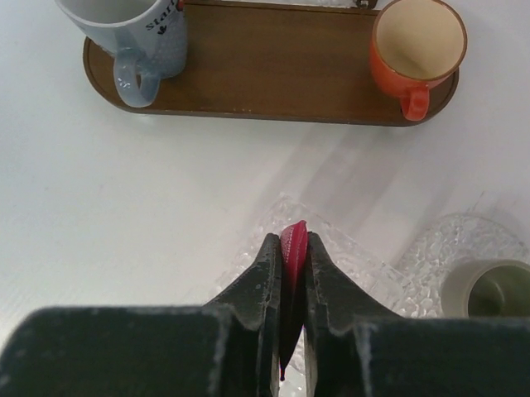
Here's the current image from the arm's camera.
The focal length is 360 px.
<question>Is the grey-green cup seen at column 504, row 291 on the left or right of the gripper as seen in the photo?</question>
<answer>Right</answer>
<question>Robot, how far forward along the tool axis is the grey-green cup seen at column 504, row 291 from your fingertips?</question>
<answer>1.3 in</answer>
